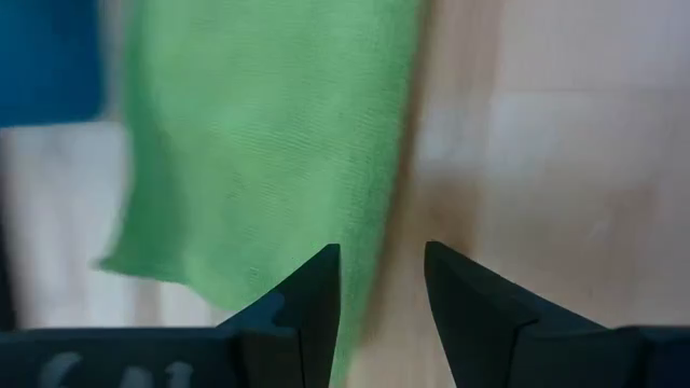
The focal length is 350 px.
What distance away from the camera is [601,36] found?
9.0cm

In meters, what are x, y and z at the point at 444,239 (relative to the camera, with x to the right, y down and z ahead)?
(0.033, 0.014, 0.119)

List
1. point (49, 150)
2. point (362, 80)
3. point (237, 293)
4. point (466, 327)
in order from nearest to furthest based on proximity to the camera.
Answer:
1. point (466, 327)
2. point (362, 80)
3. point (237, 293)
4. point (49, 150)

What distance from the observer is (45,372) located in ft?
0.119

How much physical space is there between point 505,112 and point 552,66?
0.017 m

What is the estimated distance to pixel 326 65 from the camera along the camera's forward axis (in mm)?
130

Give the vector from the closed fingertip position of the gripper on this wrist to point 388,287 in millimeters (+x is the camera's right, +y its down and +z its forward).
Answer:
(5, 15, 23)

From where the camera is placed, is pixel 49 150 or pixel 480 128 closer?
pixel 480 128

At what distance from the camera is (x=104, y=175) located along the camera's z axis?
22.4cm

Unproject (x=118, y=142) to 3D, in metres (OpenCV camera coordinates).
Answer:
(-0.140, -0.034, 0.211)

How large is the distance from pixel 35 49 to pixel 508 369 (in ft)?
0.782

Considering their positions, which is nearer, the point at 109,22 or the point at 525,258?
the point at 525,258

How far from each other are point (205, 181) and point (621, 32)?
168mm

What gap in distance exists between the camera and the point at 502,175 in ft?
0.352

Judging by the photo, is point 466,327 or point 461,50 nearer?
point 466,327

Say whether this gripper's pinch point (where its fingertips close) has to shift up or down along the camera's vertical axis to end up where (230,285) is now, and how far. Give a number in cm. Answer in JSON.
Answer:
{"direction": "down", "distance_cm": 2.4}

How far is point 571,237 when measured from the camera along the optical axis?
100mm

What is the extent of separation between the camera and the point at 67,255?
0.269 metres

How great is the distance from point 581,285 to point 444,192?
0.157 ft

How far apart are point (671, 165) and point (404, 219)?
0.074 m

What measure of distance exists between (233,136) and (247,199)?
0.097 ft

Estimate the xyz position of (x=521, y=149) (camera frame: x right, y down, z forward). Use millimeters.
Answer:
(52, -14, 104)

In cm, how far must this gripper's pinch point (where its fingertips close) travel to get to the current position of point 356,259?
2.7

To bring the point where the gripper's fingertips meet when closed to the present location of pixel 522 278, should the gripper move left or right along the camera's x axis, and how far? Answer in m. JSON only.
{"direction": "right", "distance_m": 0.044}

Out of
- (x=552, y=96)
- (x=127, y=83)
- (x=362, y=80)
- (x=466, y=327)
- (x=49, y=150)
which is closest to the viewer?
(x=466, y=327)

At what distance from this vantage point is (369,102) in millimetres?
124

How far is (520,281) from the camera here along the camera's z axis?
0.109 m
